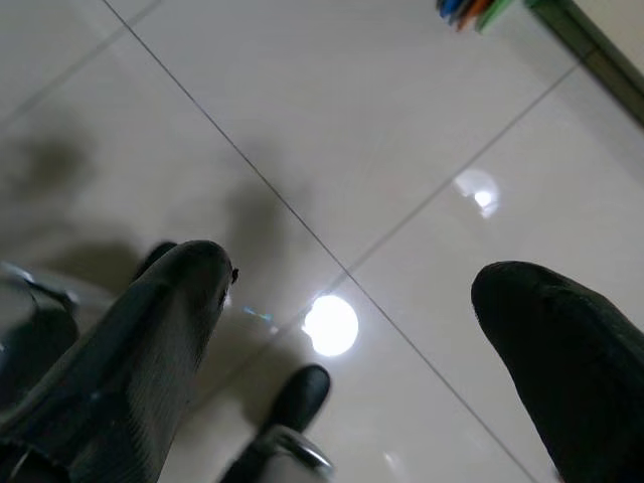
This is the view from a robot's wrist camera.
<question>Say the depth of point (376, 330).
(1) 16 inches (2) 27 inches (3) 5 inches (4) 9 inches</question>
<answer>(2)</answer>
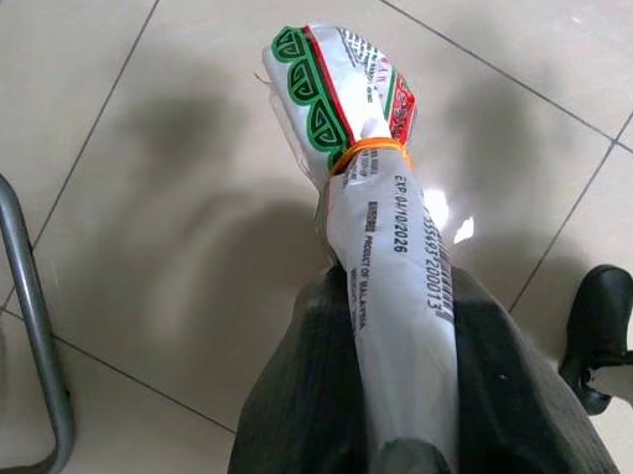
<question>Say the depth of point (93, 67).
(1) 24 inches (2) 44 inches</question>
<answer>(1)</answer>
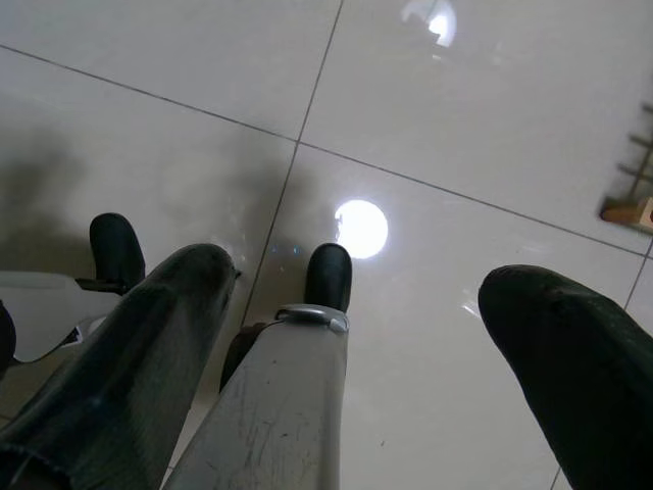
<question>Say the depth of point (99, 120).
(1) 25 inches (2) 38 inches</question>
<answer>(1)</answer>
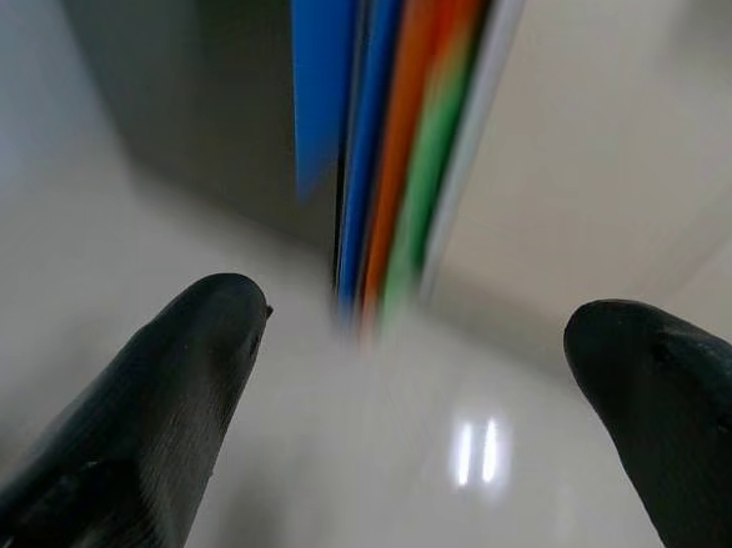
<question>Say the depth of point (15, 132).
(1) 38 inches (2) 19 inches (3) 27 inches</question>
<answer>(1)</answer>
